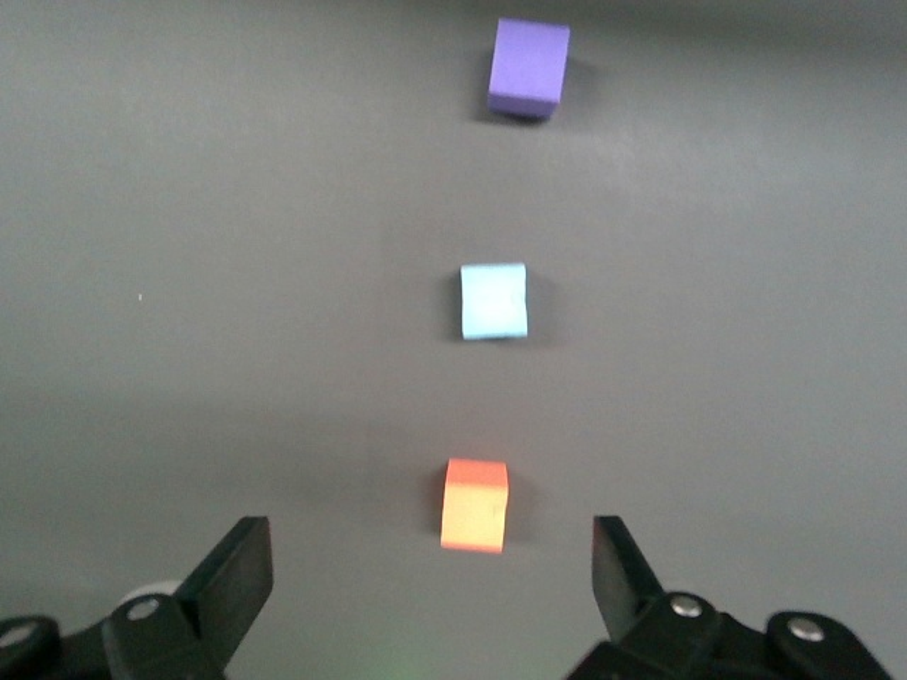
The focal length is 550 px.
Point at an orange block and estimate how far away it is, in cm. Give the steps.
Location: (474, 505)
Opposite edges: (470, 550), (479, 461)
Size in pixels = √((479 − 470)² + (550 − 461)²) = 89 px
Physical size ≈ 8.7 cm
Depth = focal length × physical size / size in pixels = 550 × 8.7 / 89 = 53.8 cm
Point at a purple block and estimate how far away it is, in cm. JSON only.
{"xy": [527, 67], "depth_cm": 46.1}
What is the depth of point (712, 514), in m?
0.575
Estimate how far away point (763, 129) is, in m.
0.515
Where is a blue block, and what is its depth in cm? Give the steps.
Location: (493, 299)
Opposite edges: (493, 264), (493, 339)
Size in pixels = 339 − 264 = 75 px
Physical size ≈ 6.9 cm
Depth = focal length × physical size / size in pixels = 550 × 6.9 / 75 = 50.6 cm
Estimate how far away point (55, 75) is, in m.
0.536
